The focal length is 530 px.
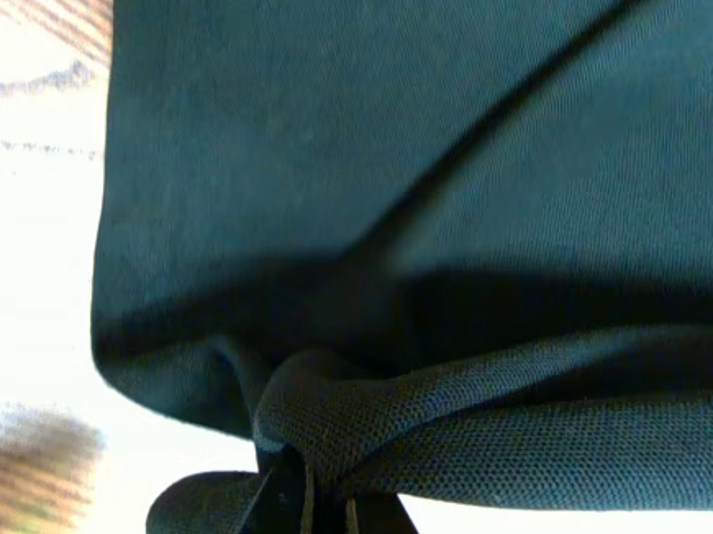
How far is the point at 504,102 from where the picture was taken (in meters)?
0.154

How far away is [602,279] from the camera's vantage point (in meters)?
0.171

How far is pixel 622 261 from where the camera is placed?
17.0 cm

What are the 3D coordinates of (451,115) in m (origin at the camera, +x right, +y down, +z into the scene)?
(0.027, -0.043, 0.153)

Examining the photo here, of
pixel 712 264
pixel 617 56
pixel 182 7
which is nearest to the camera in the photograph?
pixel 182 7

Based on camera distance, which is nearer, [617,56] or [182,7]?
[182,7]

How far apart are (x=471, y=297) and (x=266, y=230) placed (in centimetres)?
6.6

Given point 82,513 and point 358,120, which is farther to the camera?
point 82,513

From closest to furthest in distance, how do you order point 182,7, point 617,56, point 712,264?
point 182,7 → point 617,56 → point 712,264

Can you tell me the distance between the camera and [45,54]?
0.425 ft

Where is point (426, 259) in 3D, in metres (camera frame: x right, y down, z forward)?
(0.021, -0.002, 0.163)

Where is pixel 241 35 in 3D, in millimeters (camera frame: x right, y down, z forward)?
(-30, -60, 136)

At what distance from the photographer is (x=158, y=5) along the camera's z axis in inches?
5.17

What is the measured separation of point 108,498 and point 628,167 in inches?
7.91

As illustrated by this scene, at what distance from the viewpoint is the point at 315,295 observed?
161 mm

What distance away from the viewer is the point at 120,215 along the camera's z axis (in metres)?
0.145

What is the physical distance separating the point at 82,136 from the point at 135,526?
0.445 feet

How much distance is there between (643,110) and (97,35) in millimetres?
153

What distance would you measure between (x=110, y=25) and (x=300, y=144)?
2.19 inches

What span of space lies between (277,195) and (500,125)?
0.067 metres

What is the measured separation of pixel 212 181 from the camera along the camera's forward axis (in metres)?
0.147

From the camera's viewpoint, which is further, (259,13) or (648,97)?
(648,97)

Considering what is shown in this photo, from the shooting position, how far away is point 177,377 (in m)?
0.159
